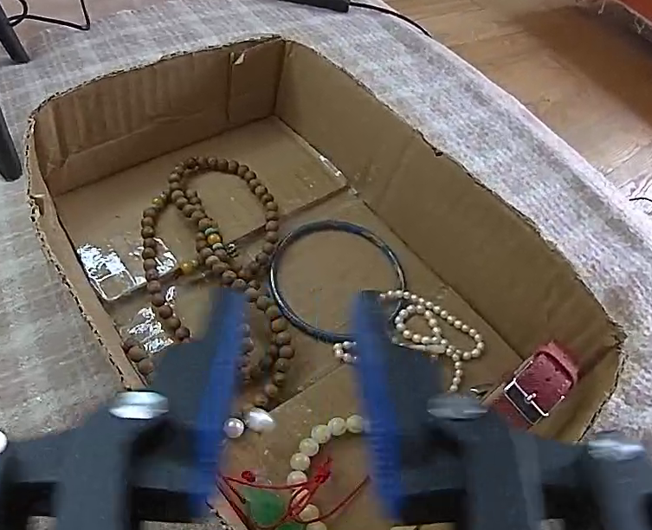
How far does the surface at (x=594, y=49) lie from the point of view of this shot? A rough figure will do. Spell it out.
One hundred twenty-three centimetres
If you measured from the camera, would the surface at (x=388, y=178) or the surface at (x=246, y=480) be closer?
The surface at (x=246, y=480)
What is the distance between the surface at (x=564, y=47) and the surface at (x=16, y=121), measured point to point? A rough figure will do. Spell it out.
One hundred thirty-one centimetres
